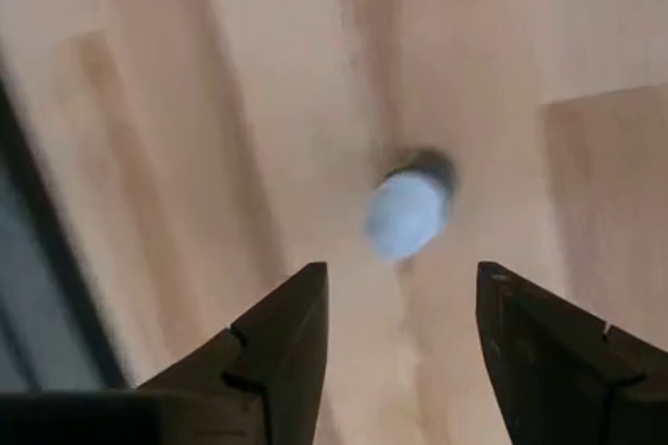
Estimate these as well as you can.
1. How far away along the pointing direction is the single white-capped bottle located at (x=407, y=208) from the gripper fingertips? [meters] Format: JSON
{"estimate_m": 0.013}
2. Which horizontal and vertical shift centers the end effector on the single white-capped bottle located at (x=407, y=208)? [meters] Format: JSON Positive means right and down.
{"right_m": 0.001, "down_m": -0.012}
